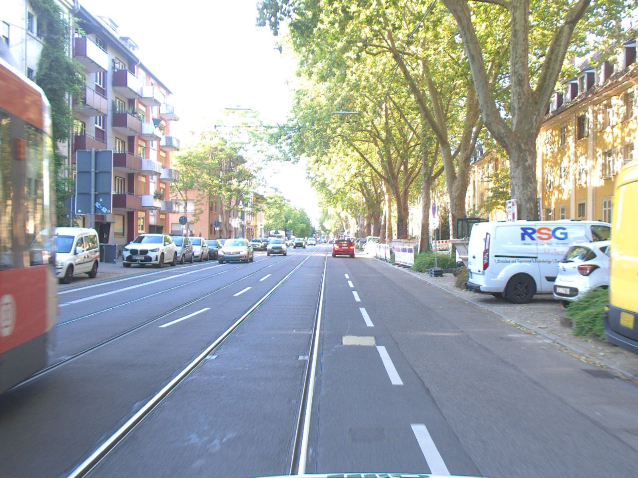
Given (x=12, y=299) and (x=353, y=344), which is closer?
(x=12, y=299)

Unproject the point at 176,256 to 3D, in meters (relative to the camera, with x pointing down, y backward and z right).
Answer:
(0.91, -35.86, -7.83)

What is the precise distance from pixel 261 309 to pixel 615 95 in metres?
33.0

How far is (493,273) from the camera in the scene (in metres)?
15.6

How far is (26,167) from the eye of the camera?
5.87 meters

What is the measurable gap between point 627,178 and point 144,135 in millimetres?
48266

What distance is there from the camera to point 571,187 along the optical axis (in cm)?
4557

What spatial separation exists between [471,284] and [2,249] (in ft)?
42.5

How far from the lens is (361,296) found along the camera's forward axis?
16959 mm

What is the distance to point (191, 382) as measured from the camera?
672cm

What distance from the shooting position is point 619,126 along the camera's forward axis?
37886 mm

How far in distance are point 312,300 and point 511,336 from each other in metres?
5.90

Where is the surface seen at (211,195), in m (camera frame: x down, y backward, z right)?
(-4.65, -73.18, -12.17)

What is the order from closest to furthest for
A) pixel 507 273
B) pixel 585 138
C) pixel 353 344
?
pixel 353 344 < pixel 507 273 < pixel 585 138

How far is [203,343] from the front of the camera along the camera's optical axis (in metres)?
9.15

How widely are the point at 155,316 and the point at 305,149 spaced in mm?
43082

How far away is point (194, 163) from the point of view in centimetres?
7104

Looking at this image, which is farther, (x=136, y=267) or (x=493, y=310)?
(x=136, y=267)

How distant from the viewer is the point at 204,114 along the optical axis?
7608 cm

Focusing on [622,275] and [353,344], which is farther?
[353,344]

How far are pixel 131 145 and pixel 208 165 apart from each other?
22.3 m

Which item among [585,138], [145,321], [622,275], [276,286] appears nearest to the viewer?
[622,275]

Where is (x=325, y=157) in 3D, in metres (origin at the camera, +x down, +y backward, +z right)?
(-7.11, -59.05, 0.63)
